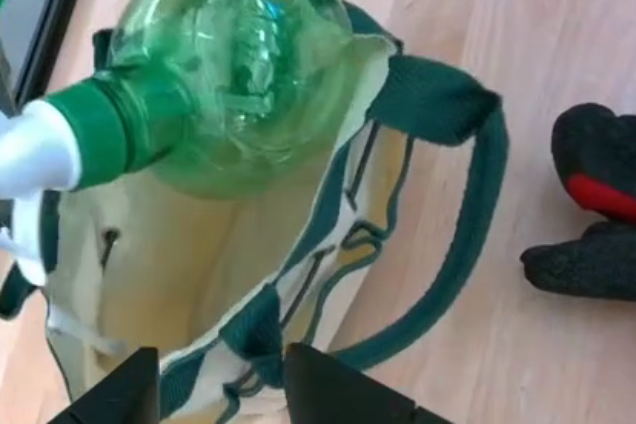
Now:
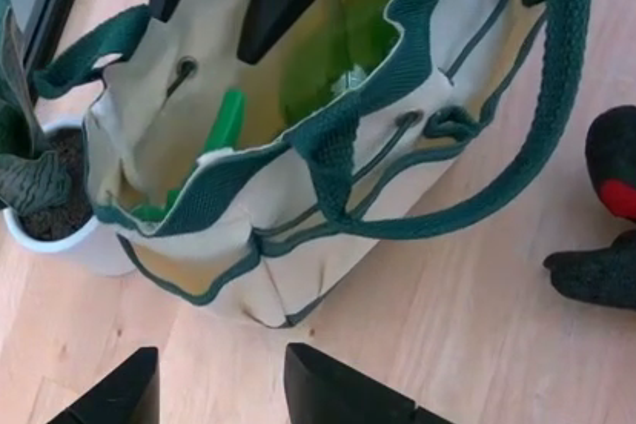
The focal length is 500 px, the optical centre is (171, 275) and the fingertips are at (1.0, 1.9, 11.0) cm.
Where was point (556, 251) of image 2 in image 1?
[532, 245]
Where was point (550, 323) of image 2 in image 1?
[533, 315]
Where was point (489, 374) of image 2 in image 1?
[475, 368]
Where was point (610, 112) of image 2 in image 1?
[571, 110]
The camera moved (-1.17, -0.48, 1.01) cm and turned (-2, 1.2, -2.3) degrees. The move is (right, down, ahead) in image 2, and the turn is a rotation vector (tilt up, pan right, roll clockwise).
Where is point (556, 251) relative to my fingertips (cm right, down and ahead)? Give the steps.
Match in image 1: (532, 245)
Lens distortion: small
Without the rotation = (532, 245) rotated by (2, -1.2, 2.3) degrees = (518, 242)
Shift in x = 518 - 556 = -38 px
Pixels from centre = 518 - 171 = 347 px
Depth = (focal length * move right - pixels from centre * move ahead) / shift = (500 * (-1.17) - 347 * 1.01) / (-38) = (-585 - 350.47) / (-38) = -935.47 / (-38) = 24.6 cm
Right of the camera ≈ 19.3 cm
Down from the camera ≈ -1.2 cm
Offset = (right, down, depth) - fingertips = (19.3, -1.2, 24.6) - (1.0, 1.9, 11.0) = (18.3, -3.1, 13.6) cm
Between the fingers? no
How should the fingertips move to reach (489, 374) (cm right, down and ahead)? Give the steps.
Match in image 1: (475, 368)
Lens distortion: small
Without the rotation = (475, 368) rotated by (2, -1.2, 2.3) degrees = (455, 361)
Shift in x = 455 - 489 = -34 px
Pixels from centre = 455 - 171 = 284 px
Depth = (focal length * move right - pixels from centre * move ahead) / shift = (500 * (-1.17) - 284 * 1.01) / (-34) = (-585 - 286.84) / (-34) = -871.84 / (-34) = 25.6 cm
Right of the camera ≈ 16.5 cm
Down from the camera ≈ 5.1 cm
Offset = (right, down, depth) - fingertips = (16.5, 5.1, 25.6) - (1.0, 1.9, 11.0) = (15.5, 3.2, 14.6) cm
Between the fingers? no
